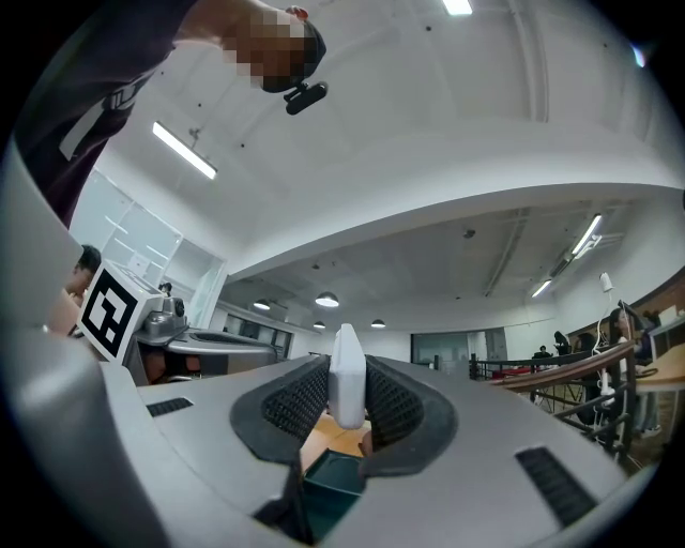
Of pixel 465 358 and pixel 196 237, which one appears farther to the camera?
pixel 465 358

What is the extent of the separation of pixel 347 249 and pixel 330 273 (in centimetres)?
144.7

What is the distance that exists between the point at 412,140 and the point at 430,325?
6442 millimetres

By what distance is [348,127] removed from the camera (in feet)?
7.384

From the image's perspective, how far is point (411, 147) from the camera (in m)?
1.957

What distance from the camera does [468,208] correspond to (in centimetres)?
124.5

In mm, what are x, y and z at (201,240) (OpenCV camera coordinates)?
(-3315, -793, 3006)

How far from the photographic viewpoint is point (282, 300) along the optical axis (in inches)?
281.47

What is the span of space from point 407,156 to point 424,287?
4542 millimetres

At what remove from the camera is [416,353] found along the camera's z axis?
650.4cm

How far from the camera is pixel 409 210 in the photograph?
1.436m

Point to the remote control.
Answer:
[348, 378]

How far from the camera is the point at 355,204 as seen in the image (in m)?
1.921

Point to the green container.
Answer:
(334,483)

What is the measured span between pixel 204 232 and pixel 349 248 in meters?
3.642

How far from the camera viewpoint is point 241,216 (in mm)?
3858

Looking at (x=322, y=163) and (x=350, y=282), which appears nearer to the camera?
(x=322, y=163)

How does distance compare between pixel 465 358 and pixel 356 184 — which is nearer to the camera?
pixel 356 184

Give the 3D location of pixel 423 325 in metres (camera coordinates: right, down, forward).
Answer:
(3.267, 2.160, 6.337)
